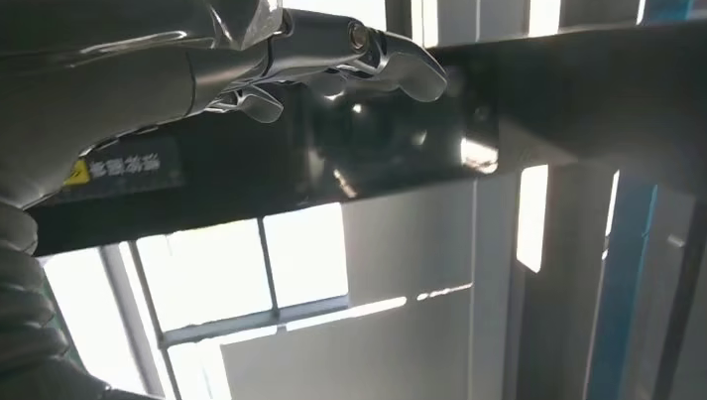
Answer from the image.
Q1. Give me the range from the camera to pixel (184, 210). Measure in centimetres.
A1. approx. 41.4cm

Q2. What's the distance from my viewpoint to pixel (278, 157) in centimetres?
A2. approx. 42.7cm

Q3. Tell me the distance between the camera and pixel (226, 203). Measure in centimetres.
A3. approx. 42.4cm

Q4. From where the camera stands, is pixel (184, 148) or pixel (490, 52) closer?
A4. pixel (184, 148)

